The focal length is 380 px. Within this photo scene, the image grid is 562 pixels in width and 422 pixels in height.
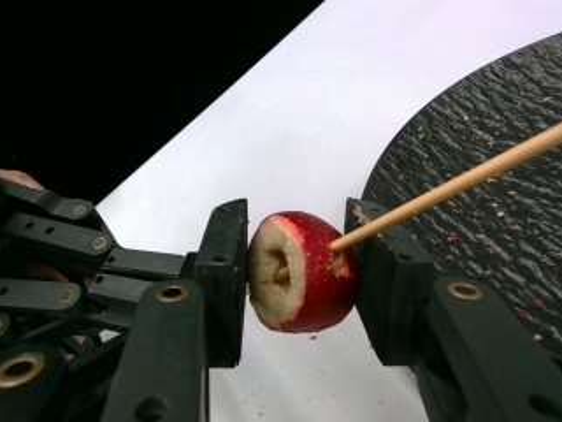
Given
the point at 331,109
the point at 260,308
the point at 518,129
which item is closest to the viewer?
the point at 260,308

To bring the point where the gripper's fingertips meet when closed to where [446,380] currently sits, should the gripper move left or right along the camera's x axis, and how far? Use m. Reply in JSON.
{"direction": "right", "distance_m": 0.022}

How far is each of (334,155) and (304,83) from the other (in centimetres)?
14.0

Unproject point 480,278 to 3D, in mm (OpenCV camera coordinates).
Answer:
(81, 28, 157)

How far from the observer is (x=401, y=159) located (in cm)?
21.1

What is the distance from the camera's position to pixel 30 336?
13.9 cm

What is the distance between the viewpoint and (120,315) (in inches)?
5.84

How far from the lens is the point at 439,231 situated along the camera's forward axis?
0.588 feet

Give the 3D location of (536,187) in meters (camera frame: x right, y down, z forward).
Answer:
(0.113, -0.011, 0.171)

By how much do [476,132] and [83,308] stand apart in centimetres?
20.4

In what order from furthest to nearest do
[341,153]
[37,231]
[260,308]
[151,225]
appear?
[151,225] > [341,153] > [37,231] > [260,308]

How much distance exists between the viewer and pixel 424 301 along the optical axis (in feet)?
0.24

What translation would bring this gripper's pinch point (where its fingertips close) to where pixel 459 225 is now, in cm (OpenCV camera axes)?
(7.6, 0.0, 6.4)

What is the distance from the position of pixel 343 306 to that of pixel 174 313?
4.2 cm

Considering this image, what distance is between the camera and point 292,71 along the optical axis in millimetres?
424

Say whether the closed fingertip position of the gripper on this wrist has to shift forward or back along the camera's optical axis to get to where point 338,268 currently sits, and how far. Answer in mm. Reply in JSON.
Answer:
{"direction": "back", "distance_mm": 25}

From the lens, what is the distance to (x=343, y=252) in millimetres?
89

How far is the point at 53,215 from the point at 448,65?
0.886 feet

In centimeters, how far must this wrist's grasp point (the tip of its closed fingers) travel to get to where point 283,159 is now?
21.0

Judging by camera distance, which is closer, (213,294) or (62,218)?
(213,294)

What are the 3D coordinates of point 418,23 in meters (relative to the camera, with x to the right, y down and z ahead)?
(0.122, -0.165, 0.338)

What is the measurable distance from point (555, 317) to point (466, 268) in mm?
35

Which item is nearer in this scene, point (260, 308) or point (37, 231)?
point (260, 308)

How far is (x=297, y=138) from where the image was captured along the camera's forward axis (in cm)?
32.7

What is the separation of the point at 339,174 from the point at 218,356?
0.20 meters

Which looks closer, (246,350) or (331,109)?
(246,350)

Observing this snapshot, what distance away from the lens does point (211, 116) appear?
0.47 meters
